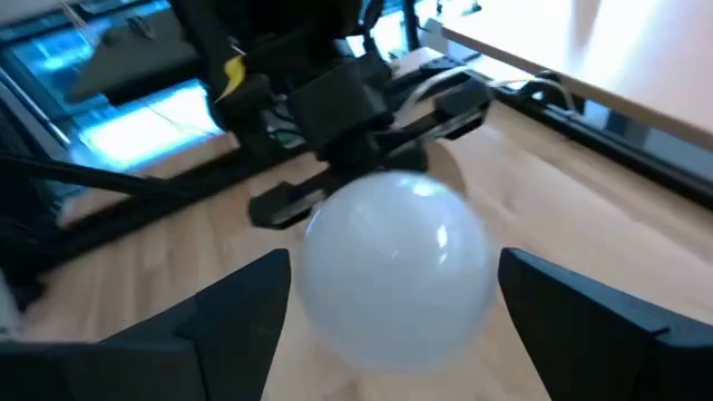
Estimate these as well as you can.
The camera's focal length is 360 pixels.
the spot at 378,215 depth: 0.10 m.
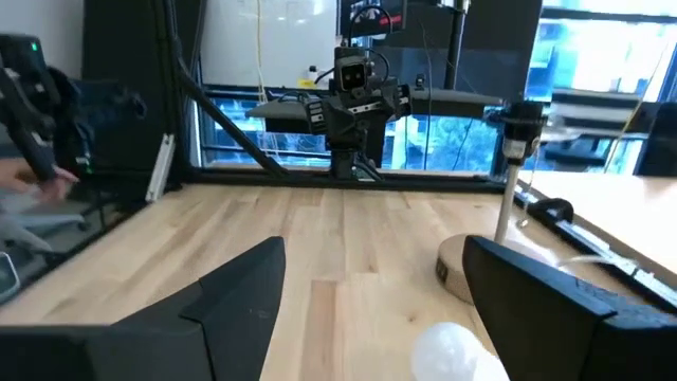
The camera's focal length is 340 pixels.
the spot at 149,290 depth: 0.39 m.
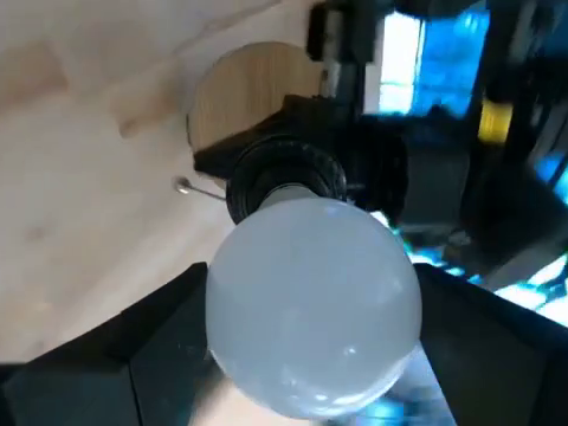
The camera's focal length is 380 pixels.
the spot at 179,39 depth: 0.32 m.
